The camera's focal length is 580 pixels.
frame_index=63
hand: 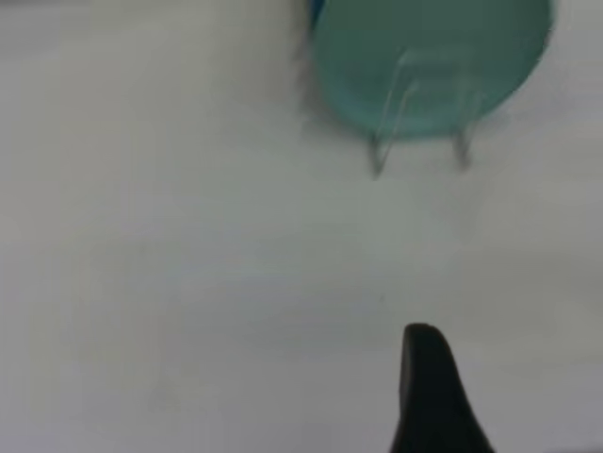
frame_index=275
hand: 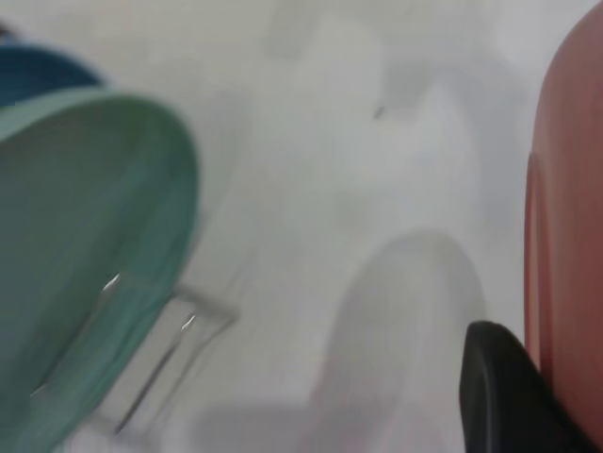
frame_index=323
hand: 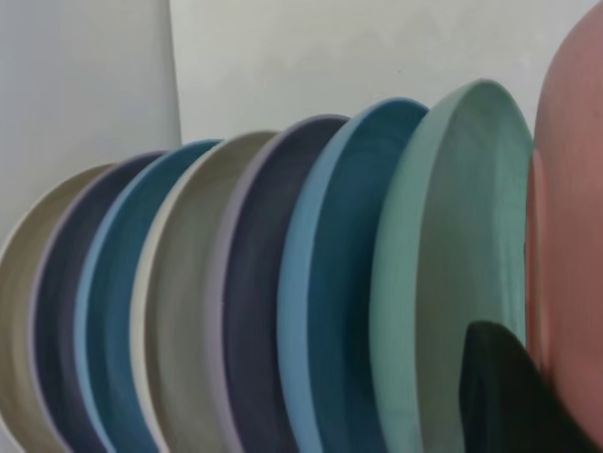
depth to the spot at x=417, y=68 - 39 cm
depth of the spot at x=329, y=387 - 20 cm
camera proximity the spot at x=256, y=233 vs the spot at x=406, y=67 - the spot at x=256, y=233
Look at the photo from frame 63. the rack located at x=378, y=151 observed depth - 56 cm
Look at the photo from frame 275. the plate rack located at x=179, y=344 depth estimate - 33 cm
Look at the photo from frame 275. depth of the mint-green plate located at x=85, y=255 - 27 cm
